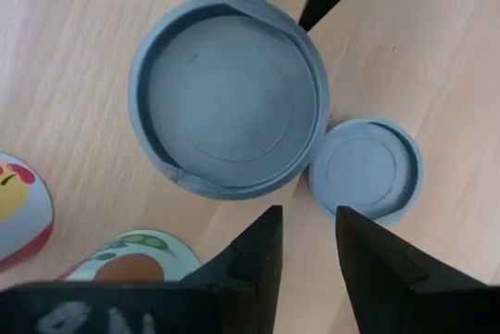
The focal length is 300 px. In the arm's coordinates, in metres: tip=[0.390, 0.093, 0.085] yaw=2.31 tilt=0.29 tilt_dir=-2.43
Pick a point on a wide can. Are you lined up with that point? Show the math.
Wide can: pixel (225, 102)
Where the gripper would land: (295, 184)
Error right in the image ≈ -0.030 m
Error up in the image ≈ 0.042 m
Image right, in the arm's axes = (cos(yaw), sin(yaw)) = (cos(2.31), sin(2.31)) = (-0.674, 0.739)
Image up, in the arm's axes = (-sin(yaw), cos(yaw)) = (-0.739, -0.674)
Move = error right · image right + error up · image up = -0.030 · (-0.674, 0.739) + 0.042 · (-0.739, -0.674) = (-0.011, -0.050) m
Target = tip + move = (0.390, 0.093) + (-0.011, -0.050) = (0.379, 0.043) m
Length of the move = √((-0.011)² + (-0.050)²) = 0.051 m
Lined up (within 0.02 m)? 0.051 ≥ 0.02, so no
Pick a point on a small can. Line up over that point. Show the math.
Small can: pixel (367, 171)
Where the gripper would land: (295, 184)
Error right in the image ≈ 0.041 m
Error up in the image ≈ 0.011 m
Image right, in the arm's axes = (cos(yaw), sin(yaw)) = (cos(2.31), sin(2.31)) = (-0.674, 0.739)
Image up, in the arm's axes = (-sin(yaw), cos(yaw)) = (-0.739, -0.674)
Move = error right · image right + error up · image up = 0.041 · (-0.674, 0.739) + 0.011 · (-0.739, -0.674) = (-0.036, 0.023) m
Target = tip + move = (0.390, 0.093) + (-0.036, 0.023) = (0.354, 0.116) m
Length of the move = √((-0.036)² + 0.023²) = 0.043 m
Already lined up (within 0.02 m)? 0.043 ≥ 0.02, so no
